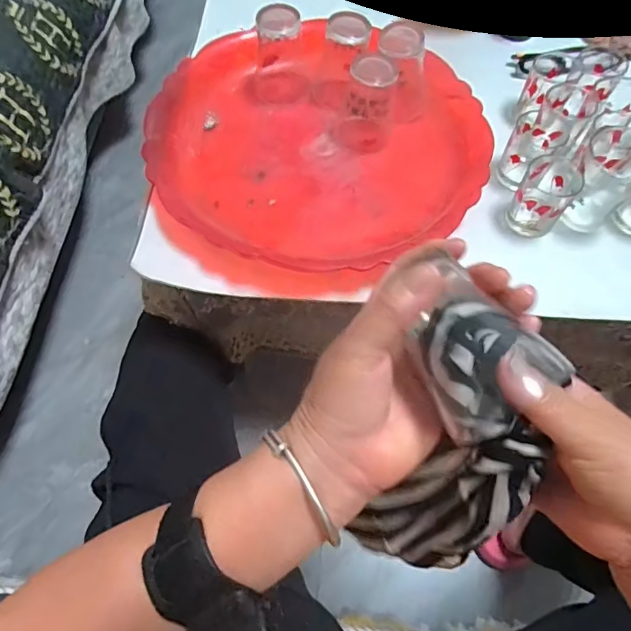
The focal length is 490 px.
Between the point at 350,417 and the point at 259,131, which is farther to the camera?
the point at 259,131

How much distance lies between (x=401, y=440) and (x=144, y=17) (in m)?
1.356

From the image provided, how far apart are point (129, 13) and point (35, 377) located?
88.3cm

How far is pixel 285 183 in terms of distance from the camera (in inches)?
20.29

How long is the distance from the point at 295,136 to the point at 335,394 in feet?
1.297

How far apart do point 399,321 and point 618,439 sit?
0.115 m

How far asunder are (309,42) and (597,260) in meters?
0.408

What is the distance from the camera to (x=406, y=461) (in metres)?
0.254

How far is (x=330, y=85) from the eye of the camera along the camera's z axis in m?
0.563

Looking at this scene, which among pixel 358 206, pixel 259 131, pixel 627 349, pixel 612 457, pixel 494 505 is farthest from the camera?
pixel 627 349

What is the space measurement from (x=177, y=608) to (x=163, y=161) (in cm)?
40.8

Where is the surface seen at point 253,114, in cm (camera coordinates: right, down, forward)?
(-7.2, -23.2, 56.7)

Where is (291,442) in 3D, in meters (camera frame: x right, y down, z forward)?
(-0.012, 0.064, 0.248)

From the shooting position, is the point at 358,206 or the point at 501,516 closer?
the point at 501,516

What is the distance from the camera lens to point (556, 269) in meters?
0.477

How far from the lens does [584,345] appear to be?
0.628 meters

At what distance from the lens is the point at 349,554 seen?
814mm

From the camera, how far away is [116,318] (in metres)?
1.023

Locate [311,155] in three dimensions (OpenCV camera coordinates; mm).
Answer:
(-5, -175, 536)

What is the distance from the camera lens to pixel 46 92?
83.0 cm

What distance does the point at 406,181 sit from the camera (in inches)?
20.29

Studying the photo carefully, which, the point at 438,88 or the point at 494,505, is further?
the point at 438,88

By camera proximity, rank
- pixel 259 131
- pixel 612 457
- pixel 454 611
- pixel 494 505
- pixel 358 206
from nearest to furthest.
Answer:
pixel 612 457 → pixel 494 505 → pixel 358 206 → pixel 259 131 → pixel 454 611
